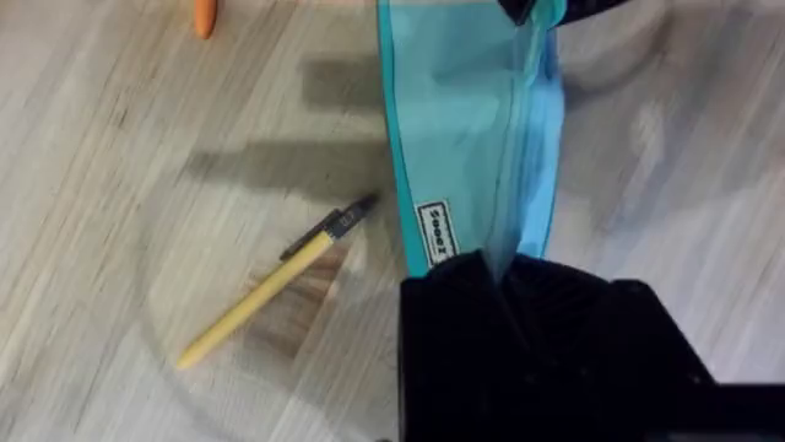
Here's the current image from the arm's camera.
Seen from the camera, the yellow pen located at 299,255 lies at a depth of 10.0 in.
